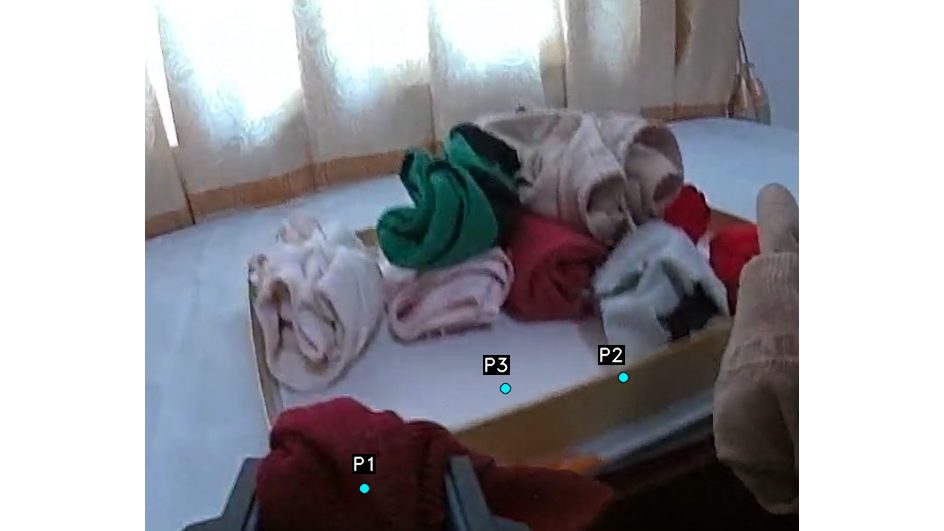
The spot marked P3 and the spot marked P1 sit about 16.7 cm from each other.
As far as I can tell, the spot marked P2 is 21.3 cm from the camera.
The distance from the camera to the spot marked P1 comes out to 9.6 cm.
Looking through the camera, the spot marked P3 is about 25.9 cm away.
